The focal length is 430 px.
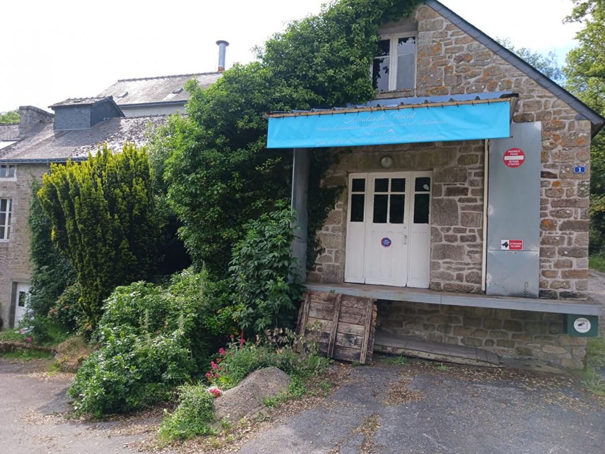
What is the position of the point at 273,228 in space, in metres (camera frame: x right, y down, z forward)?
(-0.44, 0.02, 6.61)

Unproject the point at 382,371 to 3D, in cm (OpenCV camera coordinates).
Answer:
(110, 200, 591)

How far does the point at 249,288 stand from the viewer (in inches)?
251

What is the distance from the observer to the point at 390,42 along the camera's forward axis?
7879 mm

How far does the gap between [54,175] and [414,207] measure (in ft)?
24.1

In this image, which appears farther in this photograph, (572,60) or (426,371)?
(572,60)

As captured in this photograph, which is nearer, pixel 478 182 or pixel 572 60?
pixel 478 182

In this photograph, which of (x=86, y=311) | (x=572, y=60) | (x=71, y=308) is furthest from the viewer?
(x=572, y=60)

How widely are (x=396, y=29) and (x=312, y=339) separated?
18.7 ft

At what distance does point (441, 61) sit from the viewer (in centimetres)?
721

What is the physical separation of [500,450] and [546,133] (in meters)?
4.77

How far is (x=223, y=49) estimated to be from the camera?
22.2m

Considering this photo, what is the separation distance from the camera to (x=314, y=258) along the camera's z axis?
7.66 m

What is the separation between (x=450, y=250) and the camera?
686 centimetres

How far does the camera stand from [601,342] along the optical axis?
7.66 meters

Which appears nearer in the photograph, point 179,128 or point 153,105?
point 179,128

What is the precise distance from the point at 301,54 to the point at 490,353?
19.6 ft

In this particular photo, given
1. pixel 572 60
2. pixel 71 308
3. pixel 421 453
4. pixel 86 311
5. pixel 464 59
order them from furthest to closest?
pixel 572 60 > pixel 71 308 > pixel 86 311 > pixel 464 59 > pixel 421 453

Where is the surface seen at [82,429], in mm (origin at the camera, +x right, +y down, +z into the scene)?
(-2656, 2450, 5152)

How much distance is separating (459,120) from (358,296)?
2950mm

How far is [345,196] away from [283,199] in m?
1.17

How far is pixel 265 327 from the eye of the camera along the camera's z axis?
20.2 ft

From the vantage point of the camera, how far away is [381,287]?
710cm
